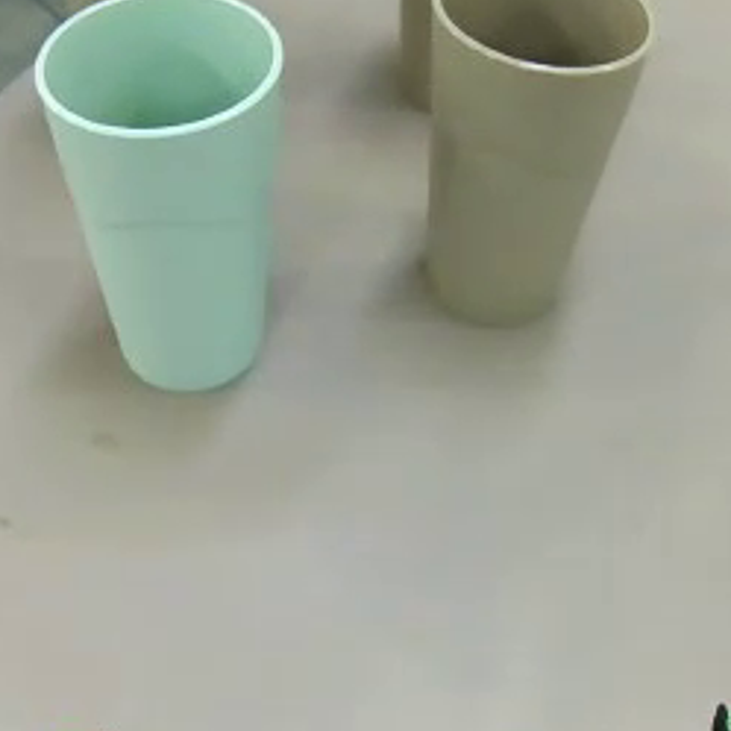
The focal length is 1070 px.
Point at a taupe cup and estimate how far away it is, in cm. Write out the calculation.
Location: (538, 36)
Edge pixels: (432, 134), (614, 138)
Size in pixels = √((614 - 432)² + (138 - 134)²) = 182 px
True size ≈ 7.4 cm
Distance = focal length × true size / size in pixels = 1070 × 7.4 / 182 = 43.5 cm
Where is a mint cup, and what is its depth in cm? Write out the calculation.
Location: (162, 80)
Edge pixels: (71, 189), (271, 189)
Size in pixels = 271 - 71 = 200 px
True size ≈ 7.4 cm
Distance = focal length × true size / size in pixels = 1070 × 7.4 / 200 = 39.6 cm
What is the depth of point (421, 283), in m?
0.515
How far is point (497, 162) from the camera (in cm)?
41.2
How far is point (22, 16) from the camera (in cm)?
214.6
